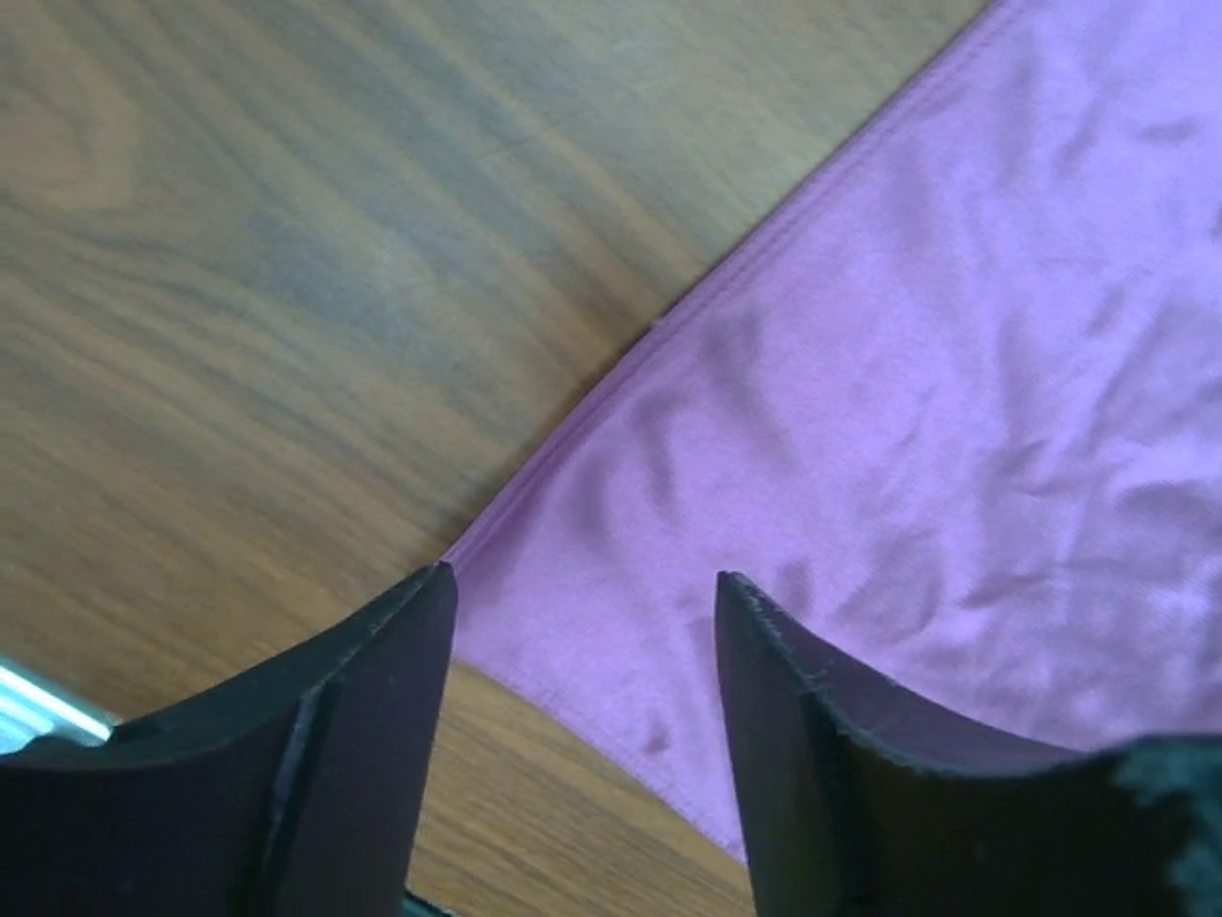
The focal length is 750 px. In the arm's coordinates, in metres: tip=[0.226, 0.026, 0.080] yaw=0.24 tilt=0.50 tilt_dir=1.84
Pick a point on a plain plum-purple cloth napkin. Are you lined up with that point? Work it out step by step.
Plain plum-purple cloth napkin: at (930, 411)
Spot straight below the gripper: (594, 468)
Error right in the image ≈ 0.094 m
Error up in the image ≈ 0.018 m
Image right, in the arm's axes = (cos(yaw), sin(yaw)) = (cos(0.24), sin(0.24)) = (0.971, 0.238)
Image up, in the arm's axes = (-sin(yaw), cos(yaw)) = (-0.238, 0.971)
Move = error right × image right + error up × image up = 0.094 × (0.971, 0.238) + 0.018 × (-0.238, 0.971) = (0.087, 0.040) m
Target = tip + move = (0.226, 0.026) + (0.087, 0.040) = (0.313, 0.066) m
Distance to move = √(0.087² + 0.040²) = 0.096 m
Lined up (within 0.02 m)? 0.096 ≥ 0.02, so no
